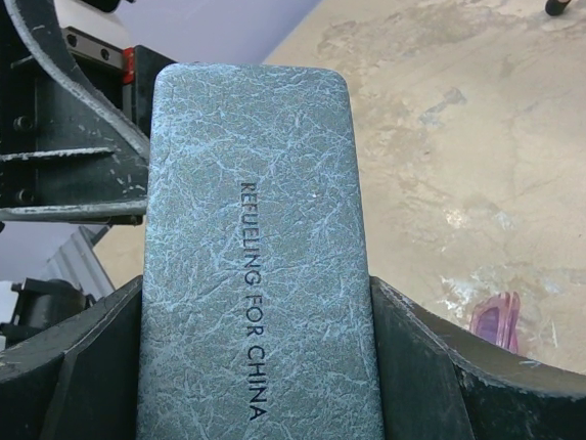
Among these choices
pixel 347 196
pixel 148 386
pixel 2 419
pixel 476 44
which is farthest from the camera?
pixel 476 44

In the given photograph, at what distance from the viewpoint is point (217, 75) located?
0.147 m

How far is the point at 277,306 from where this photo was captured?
4.81 inches

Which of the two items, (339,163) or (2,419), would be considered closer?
(2,419)

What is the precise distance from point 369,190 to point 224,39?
421 millimetres

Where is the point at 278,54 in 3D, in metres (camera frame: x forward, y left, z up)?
(0.746, 0.026, 0.275)

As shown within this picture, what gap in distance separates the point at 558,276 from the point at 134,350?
1.171 feet

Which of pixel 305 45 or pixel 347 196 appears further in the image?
pixel 305 45

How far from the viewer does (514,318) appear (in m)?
0.340

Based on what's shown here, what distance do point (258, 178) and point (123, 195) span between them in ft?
0.186

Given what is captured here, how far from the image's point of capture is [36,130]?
0.178m

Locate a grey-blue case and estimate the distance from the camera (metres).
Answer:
(252, 277), 0.124 metres

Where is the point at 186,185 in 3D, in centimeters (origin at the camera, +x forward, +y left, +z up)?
(13.2, 3.2, 1.0)

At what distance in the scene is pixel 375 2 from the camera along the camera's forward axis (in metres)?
0.696

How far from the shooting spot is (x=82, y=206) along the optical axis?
163 mm

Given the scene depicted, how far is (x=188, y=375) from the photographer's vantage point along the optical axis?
4.45 inches

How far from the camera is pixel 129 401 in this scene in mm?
113

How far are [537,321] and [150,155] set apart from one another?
13.25 inches
